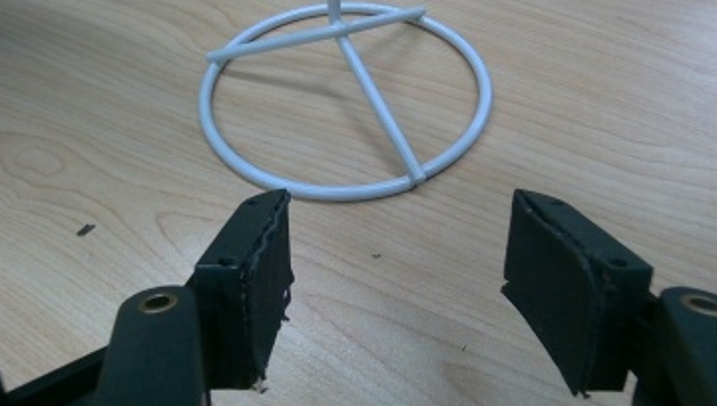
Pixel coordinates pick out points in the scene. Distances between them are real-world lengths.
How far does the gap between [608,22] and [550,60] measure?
5.3cm

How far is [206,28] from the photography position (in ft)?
0.78

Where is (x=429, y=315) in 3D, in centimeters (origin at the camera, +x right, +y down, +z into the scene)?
(2.3, 3.7, 14.2)

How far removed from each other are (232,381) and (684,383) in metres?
0.07

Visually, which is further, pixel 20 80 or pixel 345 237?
pixel 20 80

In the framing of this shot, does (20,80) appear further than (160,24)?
No

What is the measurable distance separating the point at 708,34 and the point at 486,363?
0.742 feet

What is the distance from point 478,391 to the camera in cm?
12.8

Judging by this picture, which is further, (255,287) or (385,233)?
(385,233)

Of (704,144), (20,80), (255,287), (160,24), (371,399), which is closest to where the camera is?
(255,287)

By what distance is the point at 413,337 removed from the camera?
5.43 inches

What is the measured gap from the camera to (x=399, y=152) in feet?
0.56

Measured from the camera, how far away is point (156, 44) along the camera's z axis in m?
0.23

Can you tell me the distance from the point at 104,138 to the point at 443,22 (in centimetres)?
18.1

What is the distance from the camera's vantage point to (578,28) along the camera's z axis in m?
0.23

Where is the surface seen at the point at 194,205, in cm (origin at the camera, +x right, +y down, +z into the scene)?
(-6.4, 0.1, 16.9)

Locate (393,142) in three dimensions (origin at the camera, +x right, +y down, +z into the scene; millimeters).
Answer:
(14, -24, 172)

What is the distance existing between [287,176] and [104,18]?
167 millimetres

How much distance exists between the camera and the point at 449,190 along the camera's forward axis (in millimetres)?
171

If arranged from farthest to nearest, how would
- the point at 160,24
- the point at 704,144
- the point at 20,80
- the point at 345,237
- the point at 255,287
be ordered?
1. the point at 160,24
2. the point at 20,80
3. the point at 704,144
4. the point at 345,237
5. the point at 255,287

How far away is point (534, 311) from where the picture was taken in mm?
89

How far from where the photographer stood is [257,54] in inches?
8.81

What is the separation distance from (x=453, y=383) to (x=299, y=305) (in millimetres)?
54
